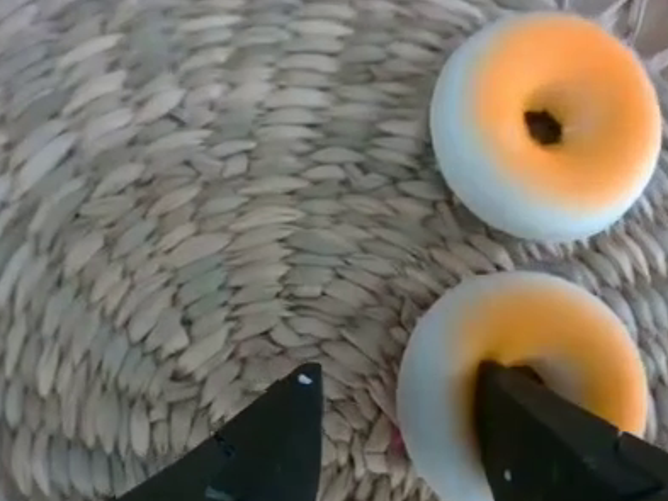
Prompt: In this image, is the orange donut at column 583, row 364 less than 1 cm from the tips of the fingers?
Response: No.

